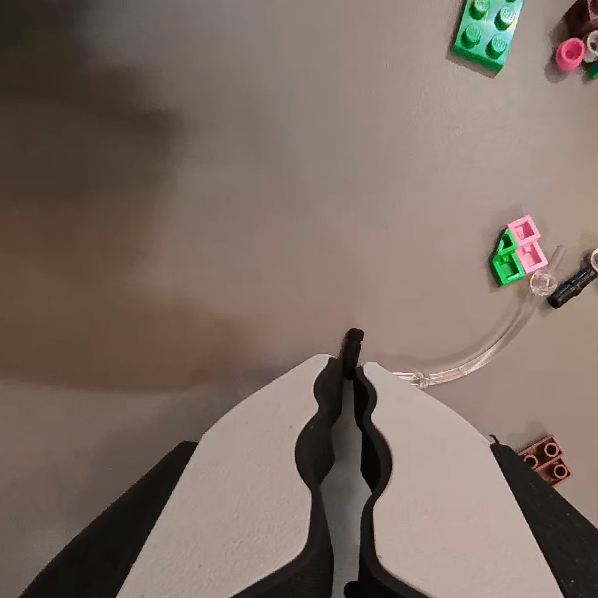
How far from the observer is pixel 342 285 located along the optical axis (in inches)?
5.77

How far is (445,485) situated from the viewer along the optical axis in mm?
77

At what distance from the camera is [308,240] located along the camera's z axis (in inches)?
5.80

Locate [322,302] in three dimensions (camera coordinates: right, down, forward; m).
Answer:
(0.008, 0.003, 0.146)

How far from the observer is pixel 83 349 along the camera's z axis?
142 millimetres

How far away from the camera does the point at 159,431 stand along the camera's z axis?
0.14 m

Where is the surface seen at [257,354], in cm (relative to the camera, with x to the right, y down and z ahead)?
(-1.1, 1.8, 14.4)

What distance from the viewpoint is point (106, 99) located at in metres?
0.15

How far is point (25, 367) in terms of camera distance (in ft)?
0.46

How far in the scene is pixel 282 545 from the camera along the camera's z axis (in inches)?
2.64

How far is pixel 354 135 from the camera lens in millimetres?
151

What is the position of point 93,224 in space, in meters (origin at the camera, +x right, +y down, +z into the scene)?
(-0.055, -0.018, 0.145)
